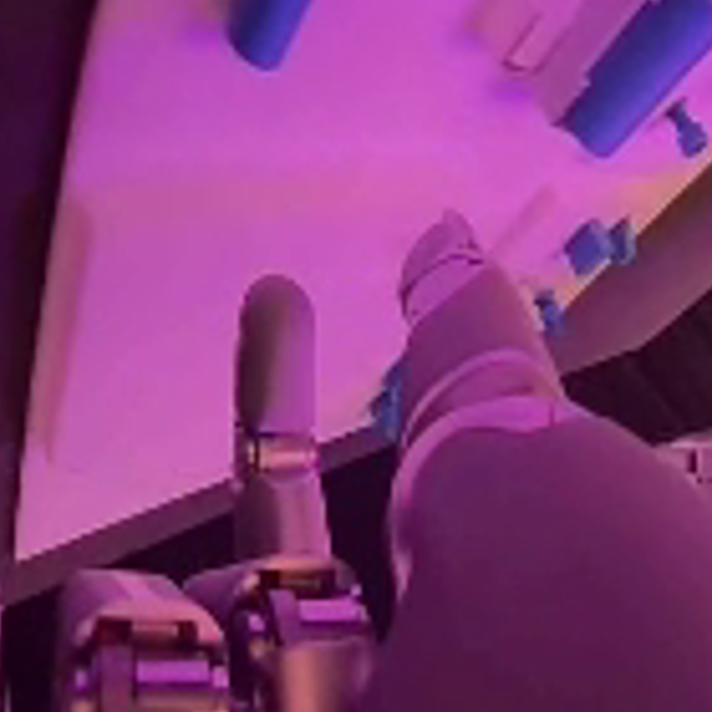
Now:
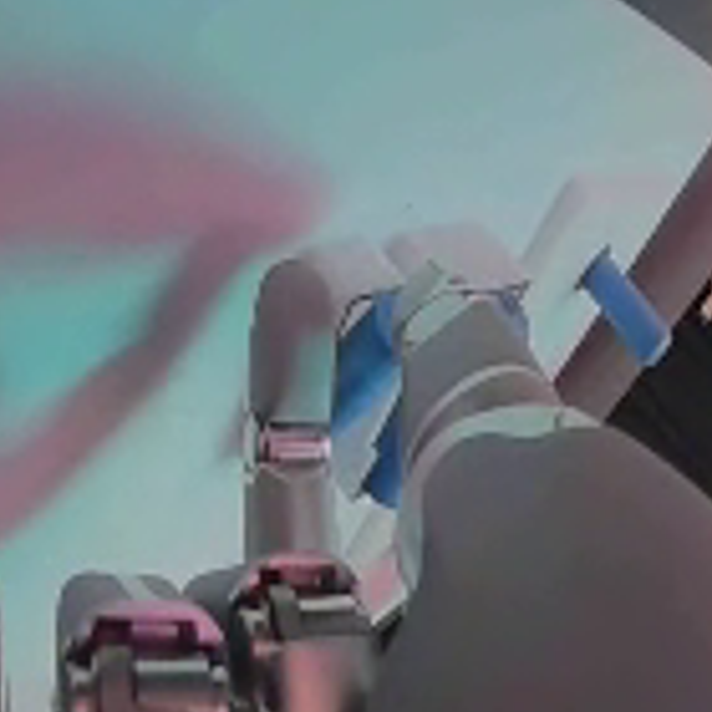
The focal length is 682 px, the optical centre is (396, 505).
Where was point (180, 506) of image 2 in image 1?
[433, 52]
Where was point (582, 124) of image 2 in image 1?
out of view
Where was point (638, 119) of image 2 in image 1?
out of view
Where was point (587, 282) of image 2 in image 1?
out of view
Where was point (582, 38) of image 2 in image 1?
out of view
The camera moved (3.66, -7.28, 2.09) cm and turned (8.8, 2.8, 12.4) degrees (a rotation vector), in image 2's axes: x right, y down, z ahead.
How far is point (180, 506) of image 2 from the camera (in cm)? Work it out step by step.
Match in image 1: (433, 52)
Lens distortion: too large to triangulate
Estimated depth ≈ 16.7 cm
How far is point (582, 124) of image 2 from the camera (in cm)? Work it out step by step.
Match in image 1: out of view, so can't triangulate
Estimated depth ≈ 18.6 cm
